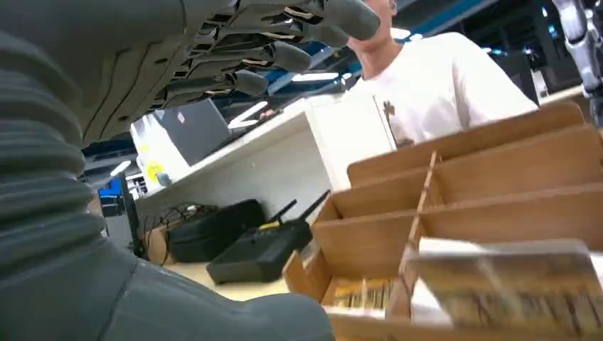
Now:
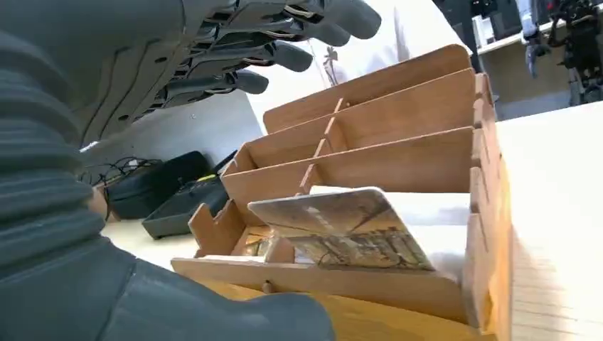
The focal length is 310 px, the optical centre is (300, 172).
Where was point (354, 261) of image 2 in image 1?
[509, 321]
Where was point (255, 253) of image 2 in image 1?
[349, 306]
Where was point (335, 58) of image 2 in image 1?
[393, 113]
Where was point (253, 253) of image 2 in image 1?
[346, 306]
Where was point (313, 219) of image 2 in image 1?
[479, 275]
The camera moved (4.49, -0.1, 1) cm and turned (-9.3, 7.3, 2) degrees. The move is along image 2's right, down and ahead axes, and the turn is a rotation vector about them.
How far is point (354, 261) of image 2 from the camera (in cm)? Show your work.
Match in image 1: (509, 321)
Lens distortion: small
With the camera's turn undone = (509, 321) rotated by (9.3, -7.3, -2) degrees = (450, 249)
Disparity in x = 450 − 354 = 96 px
Pixels from centre = 450 − 300 = 150 px
Depth = (focal length × move right − pixels from centre × move ahead) ÷ disparity = (310 × 4.49 − 150 × 1) ÷ 96 = (1391.9 − 150) ÷ 96 = 1241.9 ÷ 96 = 12.9 cm
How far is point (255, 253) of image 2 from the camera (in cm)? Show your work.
Match in image 1: (349, 306)
Lens distortion: small
With the camera's turn undone = (349, 306) rotated by (9.3, -7.3, -2) degrees = (311, 247)
Disparity in x = 311 − 255 = 56 px
Pixels from centre = 311 − 300 = 11 px
Depth = (focal length × move right − pixels from centre × move ahead) ÷ disparity = (310 × 4.49 − 11 × 1) ÷ 56 = (1391.9 − 11) ÷ 56 = 1380.9 ÷ 56 = 24.7 cm
